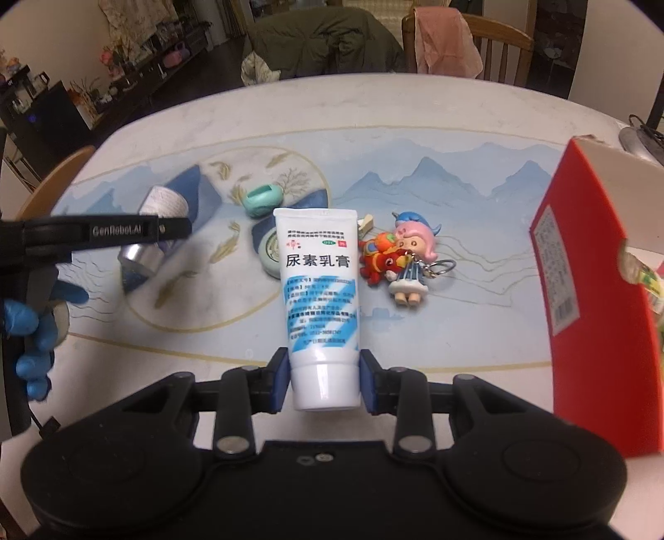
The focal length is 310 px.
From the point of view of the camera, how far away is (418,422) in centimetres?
6.5

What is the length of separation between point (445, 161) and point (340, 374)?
27.1 cm

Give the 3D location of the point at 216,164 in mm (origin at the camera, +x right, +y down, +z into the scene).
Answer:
(-139, -151, 353)

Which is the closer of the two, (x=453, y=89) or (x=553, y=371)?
(x=553, y=371)

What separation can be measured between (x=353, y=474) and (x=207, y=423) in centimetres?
18.6

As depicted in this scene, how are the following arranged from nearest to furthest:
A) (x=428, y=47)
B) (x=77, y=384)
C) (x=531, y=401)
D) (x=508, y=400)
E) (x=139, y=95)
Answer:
(x=508, y=400) < (x=531, y=401) < (x=77, y=384) < (x=428, y=47) < (x=139, y=95)

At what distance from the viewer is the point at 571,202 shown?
0.528 feet

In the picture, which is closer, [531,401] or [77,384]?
[531,401]

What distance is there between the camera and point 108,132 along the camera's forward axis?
1.872 metres

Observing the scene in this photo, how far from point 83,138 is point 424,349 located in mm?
2625

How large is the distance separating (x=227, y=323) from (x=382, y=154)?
23.6 cm

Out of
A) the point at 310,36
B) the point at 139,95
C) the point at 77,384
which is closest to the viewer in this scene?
the point at 77,384

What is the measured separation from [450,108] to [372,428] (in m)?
0.400

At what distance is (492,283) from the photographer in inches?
8.76

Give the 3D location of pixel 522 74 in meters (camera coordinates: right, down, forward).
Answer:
(0.661, -0.706, 0.703)

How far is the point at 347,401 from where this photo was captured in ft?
0.400

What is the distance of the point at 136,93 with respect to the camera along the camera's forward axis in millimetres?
2100

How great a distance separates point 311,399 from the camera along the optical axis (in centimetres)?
12.2

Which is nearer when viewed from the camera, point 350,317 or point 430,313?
point 350,317

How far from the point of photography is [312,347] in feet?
0.419

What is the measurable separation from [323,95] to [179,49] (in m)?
3.683

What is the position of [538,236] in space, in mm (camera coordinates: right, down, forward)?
(184, -41, 221)

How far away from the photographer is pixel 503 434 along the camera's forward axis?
54 mm
